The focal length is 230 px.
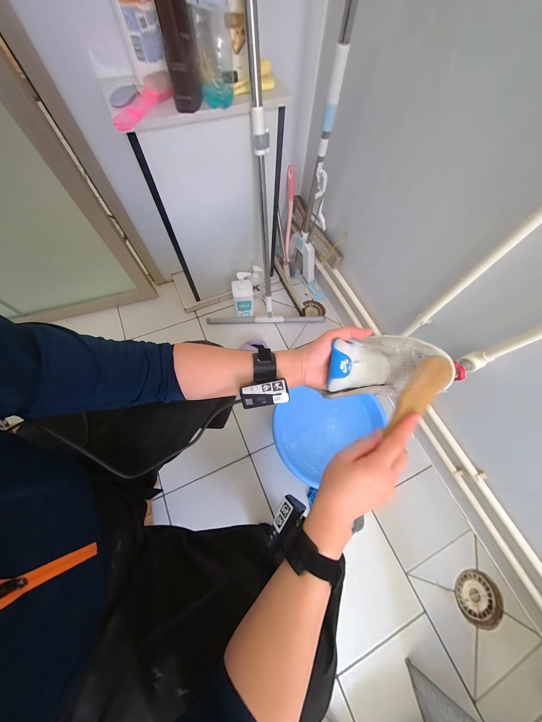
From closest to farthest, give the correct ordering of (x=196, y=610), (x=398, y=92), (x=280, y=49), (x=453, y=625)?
(x=196, y=610)
(x=280, y=49)
(x=398, y=92)
(x=453, y=625)

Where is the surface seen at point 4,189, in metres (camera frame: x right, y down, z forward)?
(-0.799, -0.515, 0.692)

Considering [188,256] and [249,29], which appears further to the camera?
[188,256]

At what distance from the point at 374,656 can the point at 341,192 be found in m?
1.422

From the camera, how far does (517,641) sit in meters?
0.659

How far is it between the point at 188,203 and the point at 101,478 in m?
0.763

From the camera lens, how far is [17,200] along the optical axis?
2.344 ft

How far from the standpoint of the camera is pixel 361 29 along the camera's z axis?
0.441m

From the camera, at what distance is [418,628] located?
0.650 meters

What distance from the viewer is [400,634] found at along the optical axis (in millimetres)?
650

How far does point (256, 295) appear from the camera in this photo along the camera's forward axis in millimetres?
1039

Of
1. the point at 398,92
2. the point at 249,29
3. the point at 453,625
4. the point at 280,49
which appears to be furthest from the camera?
the point at 453,625

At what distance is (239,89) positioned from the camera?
1.554ft

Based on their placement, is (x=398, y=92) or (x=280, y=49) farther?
(x=398, y=92)

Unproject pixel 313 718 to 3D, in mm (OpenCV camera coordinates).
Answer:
(48, 398, 256)

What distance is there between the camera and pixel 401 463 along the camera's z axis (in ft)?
0.936

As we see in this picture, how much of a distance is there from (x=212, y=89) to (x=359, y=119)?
41.7cm

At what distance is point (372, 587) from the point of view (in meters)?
0.673

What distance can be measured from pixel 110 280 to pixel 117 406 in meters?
0.897

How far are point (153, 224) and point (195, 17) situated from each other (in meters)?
0.561

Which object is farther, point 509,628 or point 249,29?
point 509,628

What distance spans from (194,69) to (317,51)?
36.1cm

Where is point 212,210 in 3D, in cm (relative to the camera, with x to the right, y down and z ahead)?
(-18.9, -48.7, 74.5)
